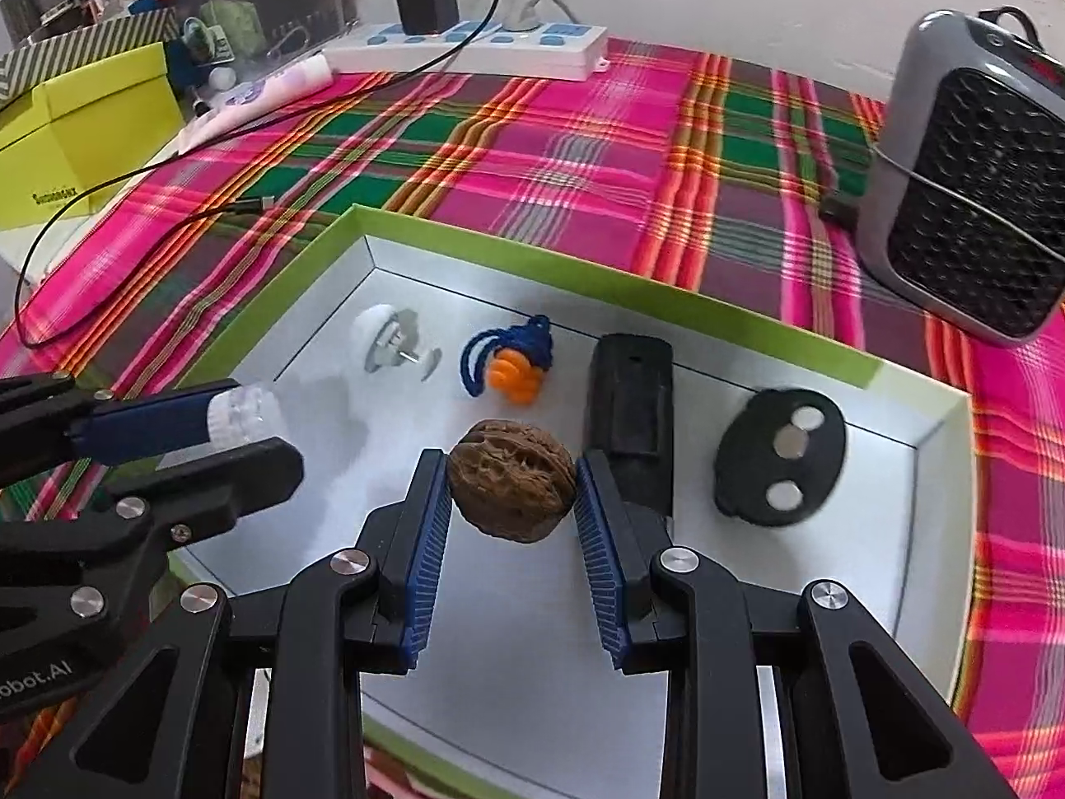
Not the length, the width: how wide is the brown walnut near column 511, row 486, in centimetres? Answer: 2.9 centimetres
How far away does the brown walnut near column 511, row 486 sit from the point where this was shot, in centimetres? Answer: 10.5 centimetres
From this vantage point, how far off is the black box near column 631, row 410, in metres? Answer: 0.140 metres
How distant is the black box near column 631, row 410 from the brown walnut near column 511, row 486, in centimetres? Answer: 5.1 centimetres
